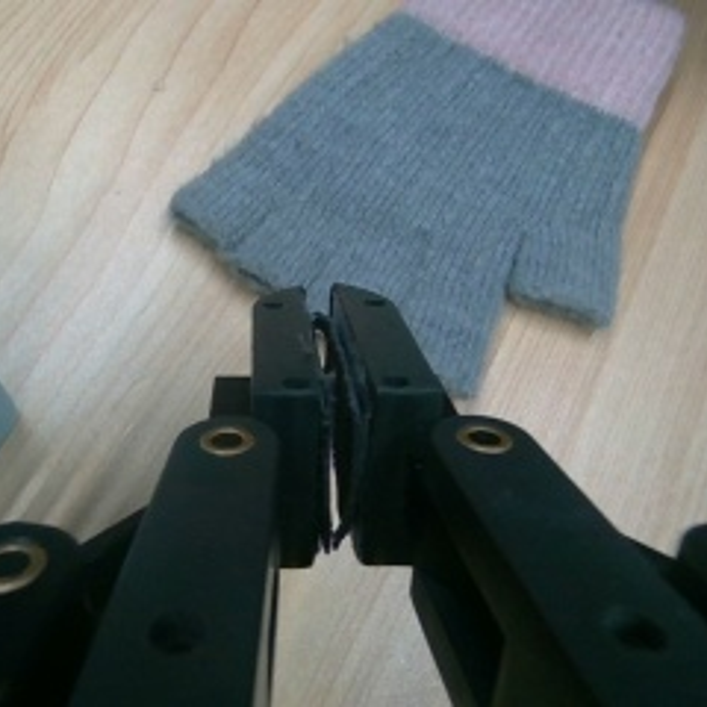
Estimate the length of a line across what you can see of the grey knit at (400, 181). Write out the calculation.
Physical span ≈ 10.8 cm
Edges: (274, 112), (613, 297)
Span in pixels = √((613 - 274)² + (297 - 112)²) = 386 px
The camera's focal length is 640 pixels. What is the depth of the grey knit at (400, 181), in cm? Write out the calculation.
Distance = focal length · physical span / span in pixels = 640 · 10.8 / 386 = 17.9 cm
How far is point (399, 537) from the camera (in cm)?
8.7
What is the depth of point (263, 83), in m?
0.199
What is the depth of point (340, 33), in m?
0.211
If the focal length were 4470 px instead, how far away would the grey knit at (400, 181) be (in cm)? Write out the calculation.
Distance = focal length · physical span / span in pixels = 4470 · 10.8 / 386 = 125.1 cm
